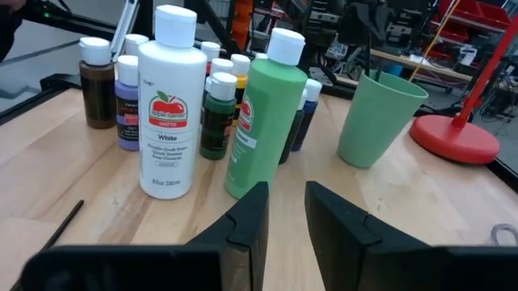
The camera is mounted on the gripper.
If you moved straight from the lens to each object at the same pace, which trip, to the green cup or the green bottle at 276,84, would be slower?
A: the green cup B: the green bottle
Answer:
A
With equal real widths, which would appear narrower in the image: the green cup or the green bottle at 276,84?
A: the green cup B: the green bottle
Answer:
A
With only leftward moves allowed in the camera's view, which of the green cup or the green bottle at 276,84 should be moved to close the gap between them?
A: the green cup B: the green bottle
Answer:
A
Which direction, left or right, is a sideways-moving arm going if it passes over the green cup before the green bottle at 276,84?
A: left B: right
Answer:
A
